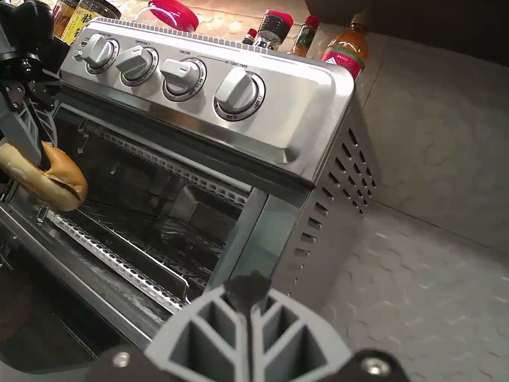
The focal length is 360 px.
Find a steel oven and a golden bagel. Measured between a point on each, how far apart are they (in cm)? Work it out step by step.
Steel oven: pixel (289, 116), depth ~ 30.6 cm
Golden bagel: pixel (63, 177), depth ~ 34.5 cm
Gap across the image ~ 22.1 cm
Depth gap = 34.5 - 30.6 = 3.9 cm
Distance = sqrt(gap across the image**2 + depth gap**2) = sqrt(22.1**2 + 3.9**2) = 22.4 cm
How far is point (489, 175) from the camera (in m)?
0.567
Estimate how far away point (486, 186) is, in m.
0.566
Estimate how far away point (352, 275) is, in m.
0.627
